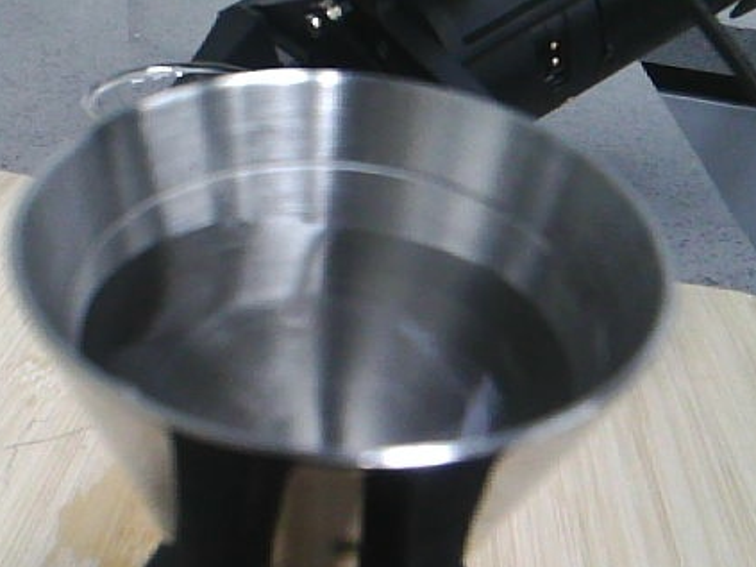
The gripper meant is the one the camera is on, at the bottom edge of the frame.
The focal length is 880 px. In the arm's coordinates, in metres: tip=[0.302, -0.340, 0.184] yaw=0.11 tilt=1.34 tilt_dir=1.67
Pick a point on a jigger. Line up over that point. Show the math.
Jigger: pixel (342, 322)
Going straight down, the gripper lands at: (301, 556)
Error right in the image ≈ 0.000 m
Error up in the image ≈ -0.007 m, ignoring height (the point only appears above the landing spot because of the viewpoint)
Image right, in the arm's axes = (cos(yaw), sin(yaw)) = (cos(0.11), sin(0.11)) = (0.994, 0.110)
Image up, in the arm's axes = (-sin(yaw), cos(yaw)) = (-0.110, 0.994)
Move = error right · image right + error up · image up = 0.000 · (0.994, 0.110) + (-0.007) · (-0.110, 0.994) = (0.001, -0.007) m
New position = tip + move = (0.302, -0.340) + (0.001, -0.007) = (0.303, -0.347) m
Length of the move = √(0.001² + (-0.007)²) = 0.007 m
Lined up before moving (within 0.02 m)? 0.007 < 0.02, so yes
